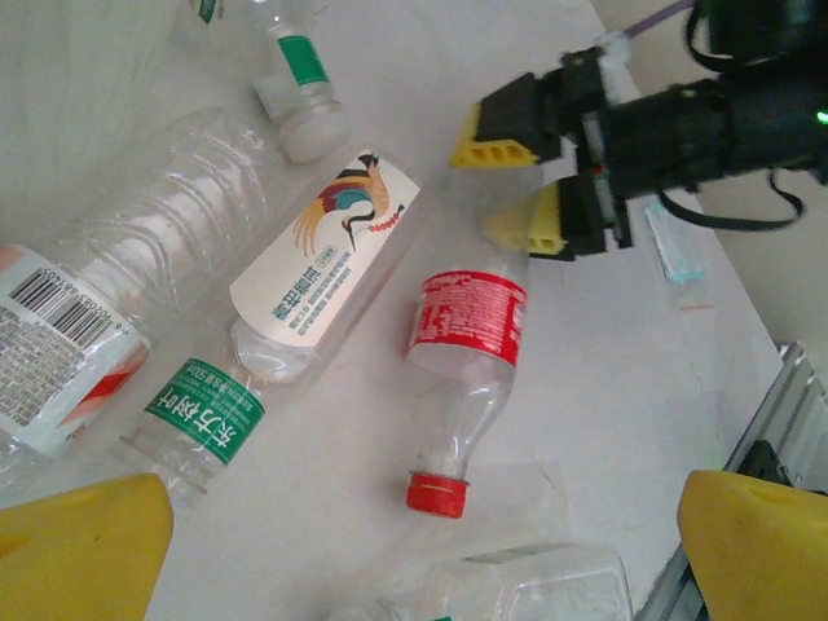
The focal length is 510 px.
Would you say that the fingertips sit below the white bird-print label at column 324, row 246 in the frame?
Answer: yes
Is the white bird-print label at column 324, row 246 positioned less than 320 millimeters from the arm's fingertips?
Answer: yes
